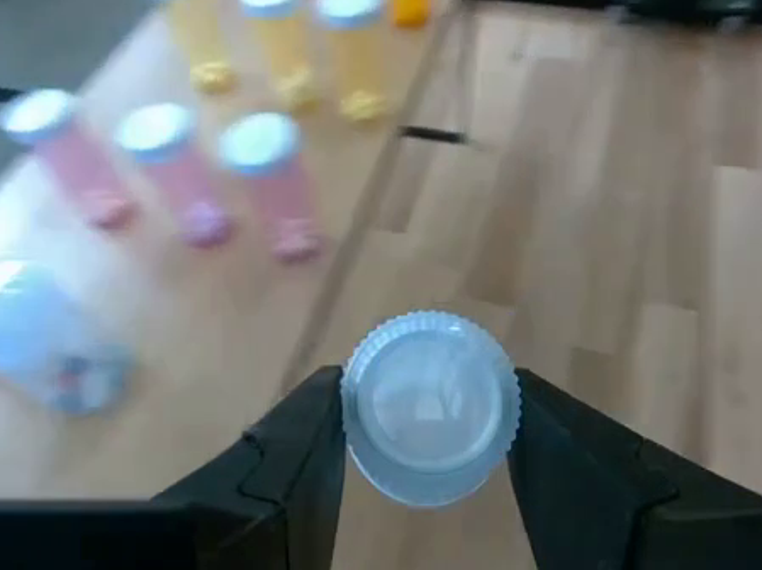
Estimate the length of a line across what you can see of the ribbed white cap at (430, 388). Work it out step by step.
True size: about 3.4 cm
Opposite edges: (430, 311), (430, 506)
Size in the image = 506 - 311 = 195 px
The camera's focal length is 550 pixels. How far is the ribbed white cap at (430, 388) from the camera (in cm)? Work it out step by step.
Distance = focal length * true size / size in the image = 550 * 3.4 / 195 = 9.6 cm
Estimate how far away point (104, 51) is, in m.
2.10
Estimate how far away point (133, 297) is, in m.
0.24
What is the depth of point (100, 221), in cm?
26.3
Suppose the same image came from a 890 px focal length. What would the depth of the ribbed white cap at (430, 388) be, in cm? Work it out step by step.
Distance = focal length * true size / size in the image = 890 * 3.4 / 195 = 15.5 cm
